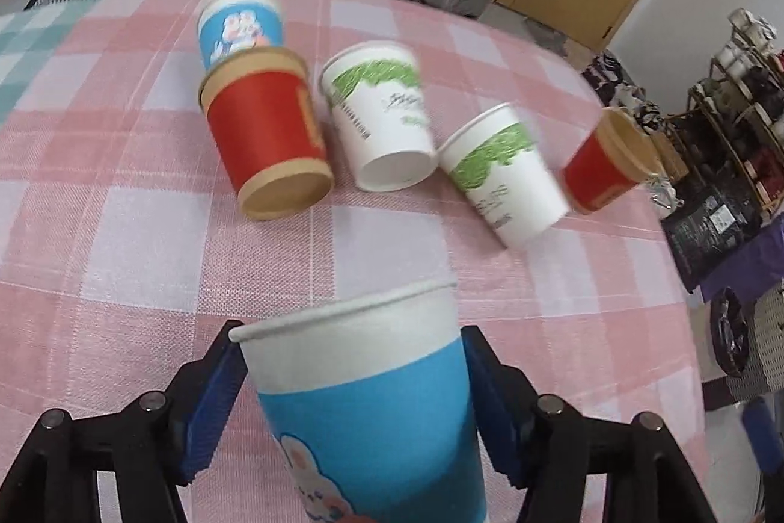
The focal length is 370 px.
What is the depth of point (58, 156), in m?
0.20
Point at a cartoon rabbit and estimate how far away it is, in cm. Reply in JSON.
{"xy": [329, 510], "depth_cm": 7.6}
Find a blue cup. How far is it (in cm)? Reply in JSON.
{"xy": [362, 382], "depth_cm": 7.7}
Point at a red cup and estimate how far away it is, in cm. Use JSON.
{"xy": [256, 100], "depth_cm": 18.5}
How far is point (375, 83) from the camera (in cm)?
21.6
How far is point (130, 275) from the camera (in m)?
0.18
